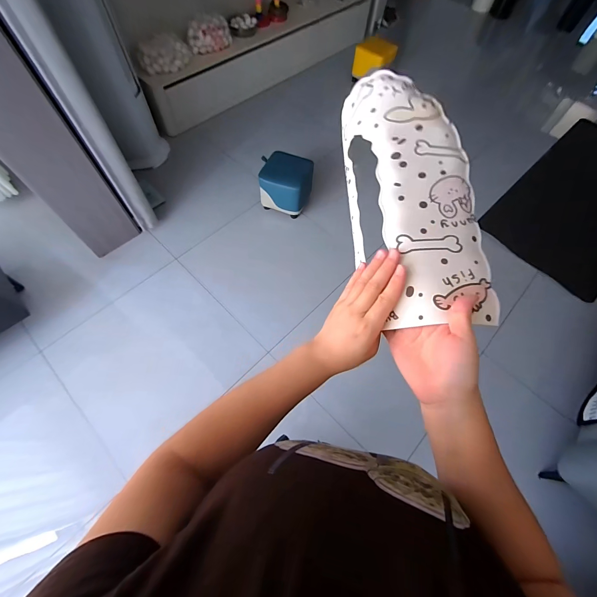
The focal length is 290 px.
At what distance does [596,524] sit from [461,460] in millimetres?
1584

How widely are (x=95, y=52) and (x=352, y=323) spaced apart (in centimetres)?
183.0

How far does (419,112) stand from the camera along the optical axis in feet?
1.33

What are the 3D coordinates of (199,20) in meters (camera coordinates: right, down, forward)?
(-0.667, -1.875, 1.963)

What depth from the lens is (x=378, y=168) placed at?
40.5cm

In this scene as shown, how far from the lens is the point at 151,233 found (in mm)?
1852

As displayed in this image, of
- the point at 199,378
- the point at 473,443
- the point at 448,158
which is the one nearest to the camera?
the point at 473,443

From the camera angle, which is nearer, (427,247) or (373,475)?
(373,475)

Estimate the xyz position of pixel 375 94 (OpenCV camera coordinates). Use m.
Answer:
(0.115, -0.305, 0.435)

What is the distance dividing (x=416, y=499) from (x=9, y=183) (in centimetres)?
249.8

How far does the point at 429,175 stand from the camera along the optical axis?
37.8cm

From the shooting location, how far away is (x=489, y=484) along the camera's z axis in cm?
29.0

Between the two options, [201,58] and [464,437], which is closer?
[464,437]

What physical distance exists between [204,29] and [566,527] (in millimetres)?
3392

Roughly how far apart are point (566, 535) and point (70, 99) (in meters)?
2.70

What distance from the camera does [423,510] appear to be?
225mm

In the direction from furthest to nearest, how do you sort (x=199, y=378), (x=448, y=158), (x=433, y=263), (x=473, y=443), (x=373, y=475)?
1. (x=199, y=378)
2. (x=448, y=158)
3. (x=433, y=263)
4. (x=473, y=443)
5. (x=373, y=475)

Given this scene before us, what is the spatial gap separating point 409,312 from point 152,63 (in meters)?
2.40

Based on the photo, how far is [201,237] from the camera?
1859 millimetres

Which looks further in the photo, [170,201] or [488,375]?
[170,201]

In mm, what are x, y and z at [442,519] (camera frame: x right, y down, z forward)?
(110, 169, 222)

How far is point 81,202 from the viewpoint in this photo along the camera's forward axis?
1.48 m

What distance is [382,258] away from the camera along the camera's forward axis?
35.3 cm
